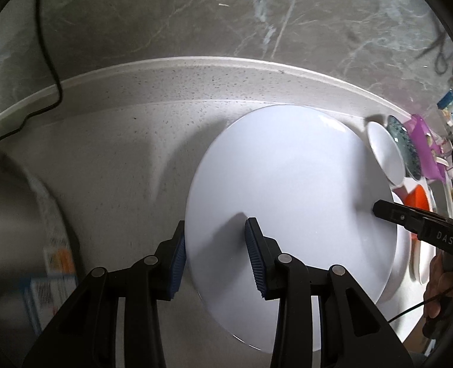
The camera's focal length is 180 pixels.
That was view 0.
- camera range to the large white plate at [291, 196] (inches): 5.4
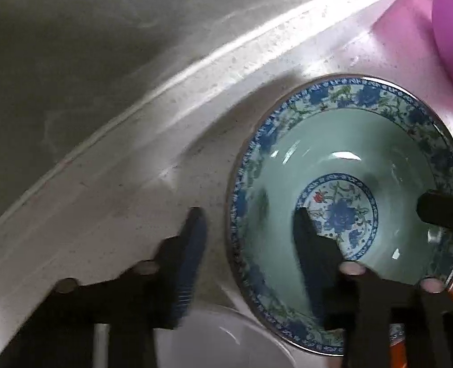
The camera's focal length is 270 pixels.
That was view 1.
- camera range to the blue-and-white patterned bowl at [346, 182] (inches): 7.2
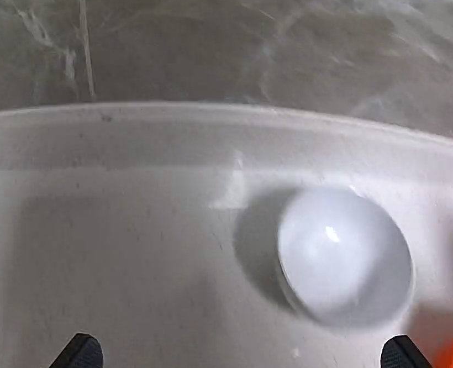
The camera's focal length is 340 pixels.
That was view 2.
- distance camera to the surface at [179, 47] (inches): 7.8
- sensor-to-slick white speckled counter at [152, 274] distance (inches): 9.5
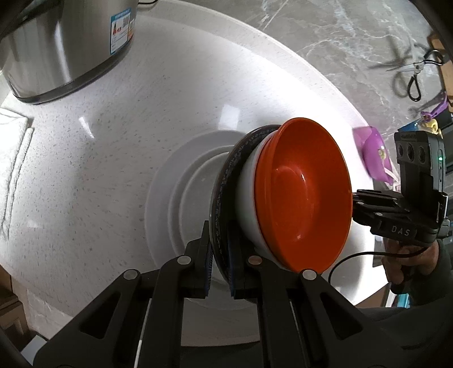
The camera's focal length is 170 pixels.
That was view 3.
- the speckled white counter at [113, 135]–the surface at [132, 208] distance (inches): 3.5
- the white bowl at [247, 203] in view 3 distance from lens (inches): 4.0
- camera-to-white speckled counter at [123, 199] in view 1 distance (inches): 6.9
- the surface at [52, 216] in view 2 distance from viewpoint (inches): 9.9
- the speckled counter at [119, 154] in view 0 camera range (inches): 6.7
